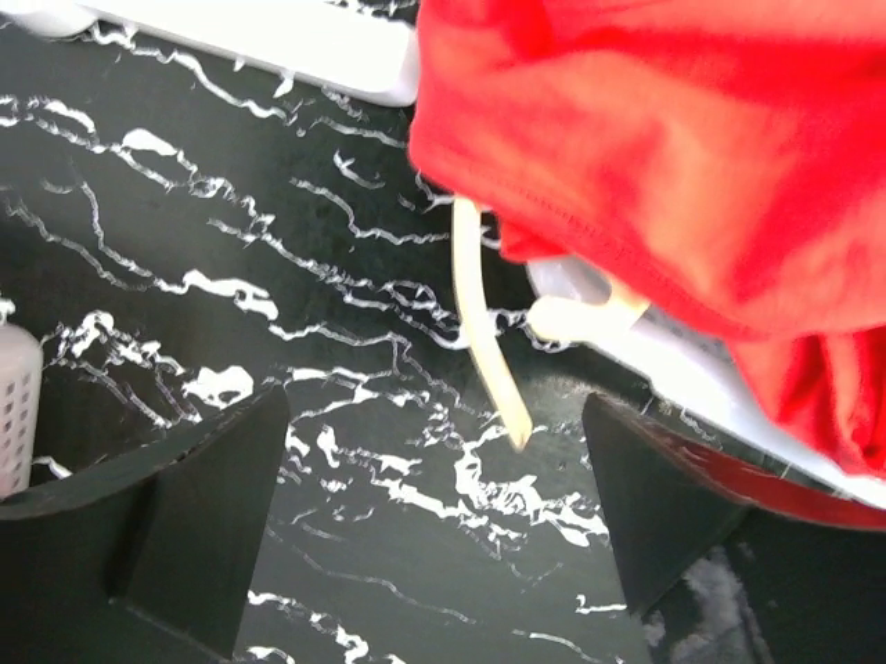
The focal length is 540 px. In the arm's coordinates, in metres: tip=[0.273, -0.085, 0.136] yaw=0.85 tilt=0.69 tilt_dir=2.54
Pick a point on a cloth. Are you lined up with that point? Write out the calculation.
Cloth: at (690, 145)
Going straight down, the gripper lands at: (463, 330)
Gap right in the picture: about 0.054 m
Gap up in the picture: about 0.066 m
Picture right, in the arm's axes = (cos(yaw), sin(yaw)) = (cos(0.85), sin(0.85)) = (0.660, 0.751)
Picture up, in the arm's axes = (-sin(yaw), cos(yaw)) = (-0.751, 0.660)
Move = gap right * picture right + gap up * picture up = 0.054 * (0.660, 0.751) + 0.066 * (-0.751, 0.660) = (-0.014, 0.084) m
New position = tip + move = (0.273, -0.085) + (-0.014, 0.084) = (0.259, -0.001) m
Distance to move = sqrt((-0.014)^2 + 0.084^2) = 0.085 m
Lined up (within 0.02 m)? 0.085 >= 0.02, so no
